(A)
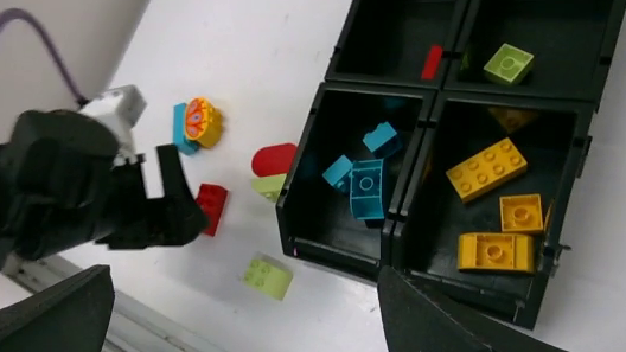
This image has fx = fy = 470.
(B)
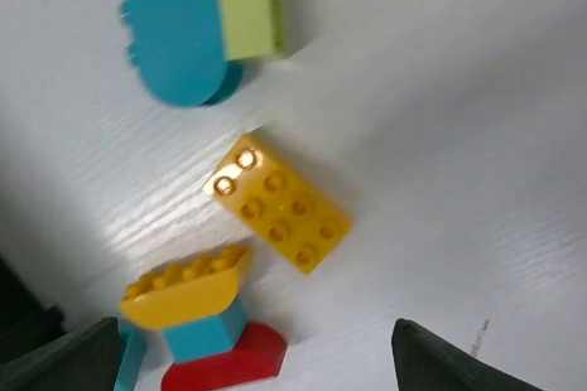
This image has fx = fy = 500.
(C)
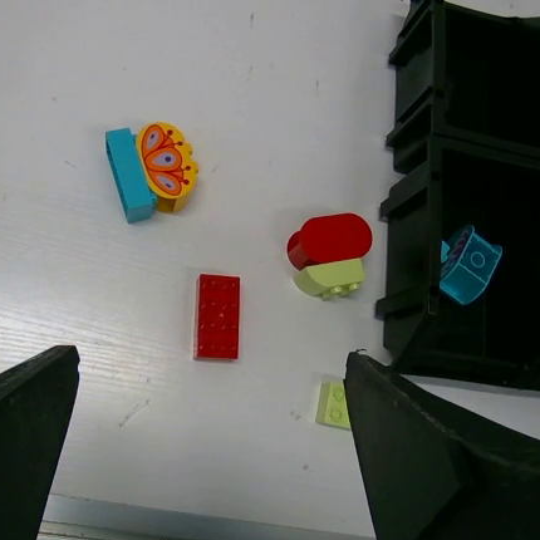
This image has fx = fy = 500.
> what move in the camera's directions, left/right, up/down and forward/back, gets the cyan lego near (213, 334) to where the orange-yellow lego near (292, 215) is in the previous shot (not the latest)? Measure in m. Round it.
0.04 meters to the right, 0.06 meters up, 0.01 meters back
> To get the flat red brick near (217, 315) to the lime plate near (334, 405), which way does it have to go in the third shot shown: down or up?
down
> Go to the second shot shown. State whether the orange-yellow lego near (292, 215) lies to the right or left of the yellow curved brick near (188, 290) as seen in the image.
right
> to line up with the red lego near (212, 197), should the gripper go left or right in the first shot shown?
left
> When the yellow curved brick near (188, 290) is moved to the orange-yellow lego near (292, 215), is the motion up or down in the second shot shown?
up
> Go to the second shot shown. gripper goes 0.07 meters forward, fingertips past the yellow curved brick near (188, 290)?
yes
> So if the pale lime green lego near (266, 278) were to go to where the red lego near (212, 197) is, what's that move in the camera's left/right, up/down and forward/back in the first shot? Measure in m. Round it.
0.07 meters to the left, 0.09 meters up, 0.07 meters forward
